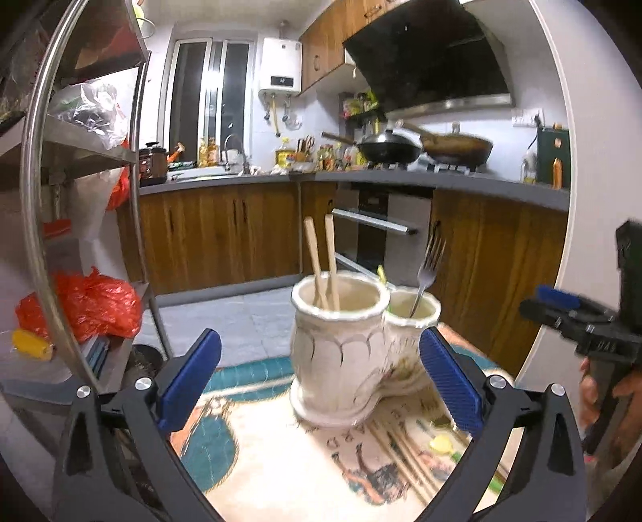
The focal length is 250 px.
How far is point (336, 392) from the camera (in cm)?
19.7
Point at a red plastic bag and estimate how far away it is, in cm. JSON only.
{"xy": [114, 305], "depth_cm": 41.1}
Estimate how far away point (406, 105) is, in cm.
118.7
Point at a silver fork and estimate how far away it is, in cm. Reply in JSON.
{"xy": [426, 274], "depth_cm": 28.6}
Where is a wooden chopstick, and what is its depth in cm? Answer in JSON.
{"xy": [335, 287], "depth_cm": 23.8}
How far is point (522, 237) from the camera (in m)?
0.418
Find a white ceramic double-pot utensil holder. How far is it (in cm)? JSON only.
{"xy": [340, 352], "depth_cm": 18.5}
